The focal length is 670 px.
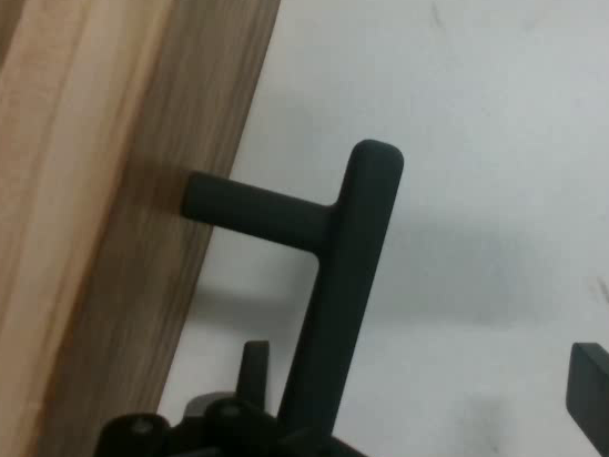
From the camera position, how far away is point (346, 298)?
0.161 meters

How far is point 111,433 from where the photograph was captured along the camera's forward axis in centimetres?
11.7

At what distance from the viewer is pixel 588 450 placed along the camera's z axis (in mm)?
242

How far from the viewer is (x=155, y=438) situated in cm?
11.6

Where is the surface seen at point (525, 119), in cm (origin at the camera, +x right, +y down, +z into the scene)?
(8.6, -4.2, 26.3)

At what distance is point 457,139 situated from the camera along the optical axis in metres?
0.263

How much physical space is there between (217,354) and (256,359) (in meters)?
0.094

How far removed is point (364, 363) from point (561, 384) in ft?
0.236

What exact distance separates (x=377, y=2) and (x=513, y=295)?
0.420 feet

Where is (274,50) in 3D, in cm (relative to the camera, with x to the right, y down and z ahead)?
(-1.2, -7.2, 27.2)

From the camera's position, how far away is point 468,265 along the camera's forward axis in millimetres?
255

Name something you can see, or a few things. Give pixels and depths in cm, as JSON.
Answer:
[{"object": "black T-shaped handle", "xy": [343, 252], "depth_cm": 16.2}]

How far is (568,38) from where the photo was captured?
267mm

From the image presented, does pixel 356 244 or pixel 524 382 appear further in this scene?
pixel 524 382

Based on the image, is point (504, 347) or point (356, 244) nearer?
point (356, 244)

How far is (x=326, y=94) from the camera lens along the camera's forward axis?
268 millimetres

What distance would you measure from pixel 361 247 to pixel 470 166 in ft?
0.376
